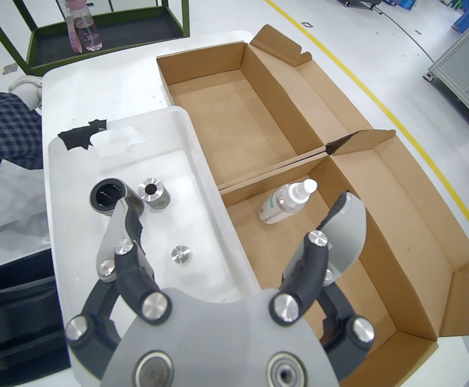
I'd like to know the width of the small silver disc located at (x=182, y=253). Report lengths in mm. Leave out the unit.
27
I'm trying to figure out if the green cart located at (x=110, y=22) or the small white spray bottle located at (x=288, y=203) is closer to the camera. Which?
small white spray bottle
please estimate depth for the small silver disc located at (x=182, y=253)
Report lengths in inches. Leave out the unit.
9.2
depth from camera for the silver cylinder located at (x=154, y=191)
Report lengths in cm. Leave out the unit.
27.0
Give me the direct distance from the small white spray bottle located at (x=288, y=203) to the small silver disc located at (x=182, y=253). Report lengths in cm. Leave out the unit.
15.4
